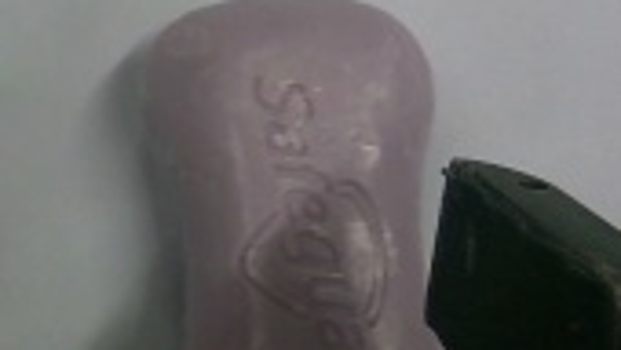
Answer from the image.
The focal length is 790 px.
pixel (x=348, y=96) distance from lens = 13 cm
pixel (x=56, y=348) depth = 14 cm
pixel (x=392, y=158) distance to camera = 13 cm
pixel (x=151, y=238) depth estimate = 15 cm
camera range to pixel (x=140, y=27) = 16 cm
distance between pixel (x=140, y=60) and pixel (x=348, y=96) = 5 cm
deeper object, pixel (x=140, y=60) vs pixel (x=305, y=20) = pixel (x=140, y=60)
